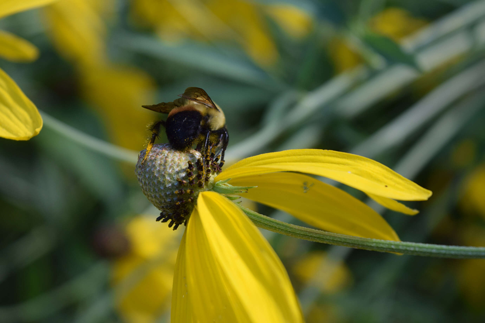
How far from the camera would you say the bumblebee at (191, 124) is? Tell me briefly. It's about 12.8 cm away.
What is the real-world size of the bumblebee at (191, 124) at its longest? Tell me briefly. Probably 1.7 cm.
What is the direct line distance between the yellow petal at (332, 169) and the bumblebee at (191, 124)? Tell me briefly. 3.3 cm or so.
